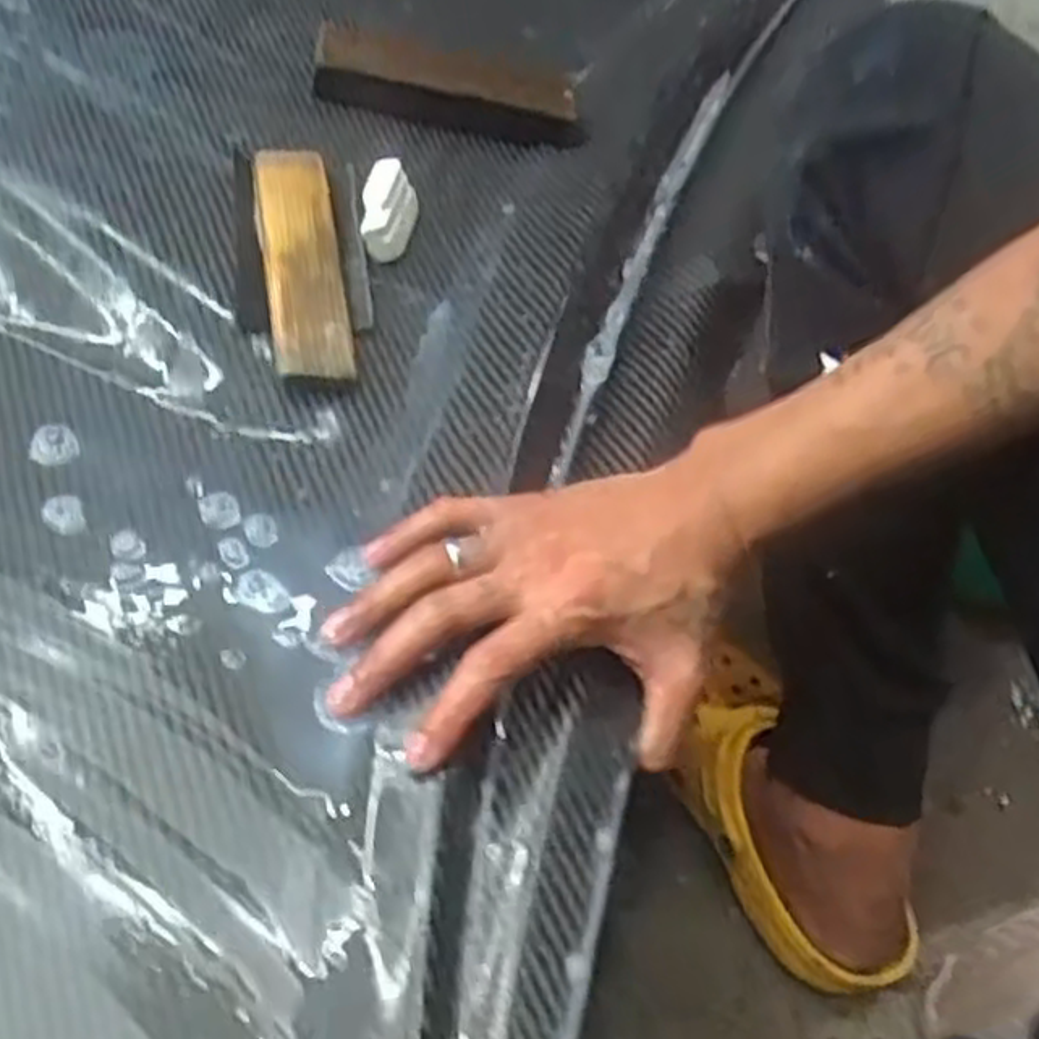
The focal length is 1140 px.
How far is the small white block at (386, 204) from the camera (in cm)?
58.7
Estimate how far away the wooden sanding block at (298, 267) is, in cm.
55.7
